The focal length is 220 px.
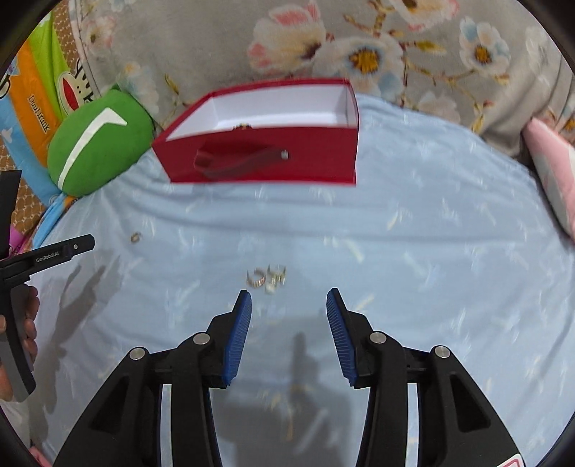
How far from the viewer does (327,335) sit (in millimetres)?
166

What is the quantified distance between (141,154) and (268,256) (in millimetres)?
533

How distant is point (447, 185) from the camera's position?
292mm

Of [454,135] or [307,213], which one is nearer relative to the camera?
[307,213]

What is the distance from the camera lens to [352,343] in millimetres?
76

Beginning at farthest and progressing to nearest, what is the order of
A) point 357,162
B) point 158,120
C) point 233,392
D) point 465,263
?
point 158,120 → point 357,162 → point 465,263 → point 233,392

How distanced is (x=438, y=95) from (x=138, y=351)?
0.647 meters

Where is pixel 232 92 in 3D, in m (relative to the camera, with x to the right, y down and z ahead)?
(-0.130, -0.345, 0.423)

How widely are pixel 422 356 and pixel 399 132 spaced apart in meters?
0.433

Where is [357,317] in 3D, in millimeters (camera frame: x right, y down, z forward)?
(30, 33, 92)

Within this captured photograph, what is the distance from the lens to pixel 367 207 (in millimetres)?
266

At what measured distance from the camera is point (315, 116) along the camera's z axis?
435mm

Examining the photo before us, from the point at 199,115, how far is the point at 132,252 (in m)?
0.335

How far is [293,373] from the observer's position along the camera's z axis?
14.7cm

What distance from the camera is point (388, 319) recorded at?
0.168m

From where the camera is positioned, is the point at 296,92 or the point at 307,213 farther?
the point at 296,92

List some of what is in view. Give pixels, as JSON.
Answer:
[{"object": "pink pillow", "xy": [553, 169]}, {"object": "floral blanket", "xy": [323, 40]}]

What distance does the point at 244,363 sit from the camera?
6.10 inches
